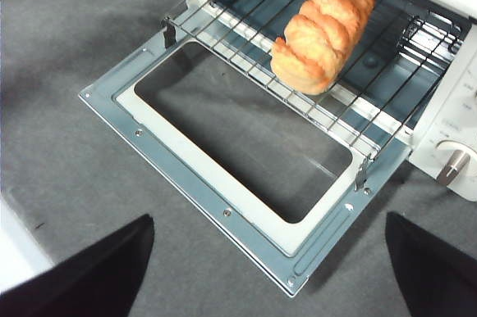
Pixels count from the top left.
Q: Determine the lateral and vertical displacement of the end effector required to align it with the bread at pixel 323,33 in the gripper frame.
A: Right by 1.8 in / up by 1.6 in.
Q: Quick one: lateral offset from the jaws to the oven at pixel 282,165?
A: Right by 0.5 in.
Q: What's the forward offset of the oven from the fingertips along the tool axis?
A: 9.4 in.
